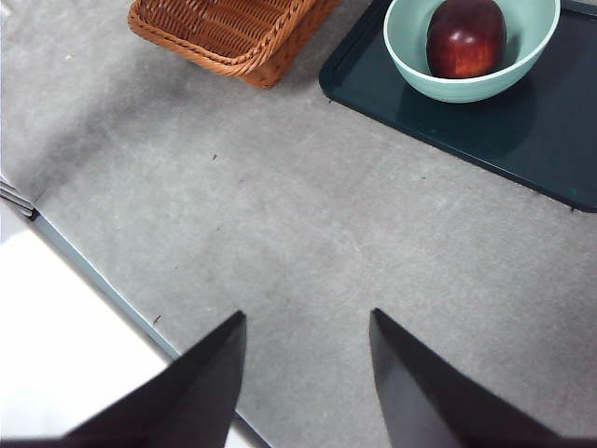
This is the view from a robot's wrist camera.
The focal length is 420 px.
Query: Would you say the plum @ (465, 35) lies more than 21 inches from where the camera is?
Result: no
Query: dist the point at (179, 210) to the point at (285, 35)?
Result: 7.2 inches
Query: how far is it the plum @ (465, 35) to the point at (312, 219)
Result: 6.9 inches
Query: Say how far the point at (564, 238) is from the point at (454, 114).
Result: 5.0 inches
